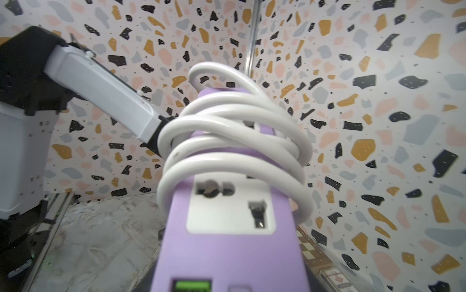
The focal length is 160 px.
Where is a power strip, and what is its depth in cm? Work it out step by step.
Pixel: (230, 201)
Endpoints: (189, 202), (272, 204)
Size in pixels = √((272 - 189)² + (204 - 202)²) = 83 px
Physical size ≈ 3.3 cm
Depth = focal length × physical size / size in pixels = 160 × 3.3 / 83 = 6.4 cm
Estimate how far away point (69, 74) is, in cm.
24.4
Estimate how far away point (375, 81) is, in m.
0.46
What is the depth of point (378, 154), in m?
0.45
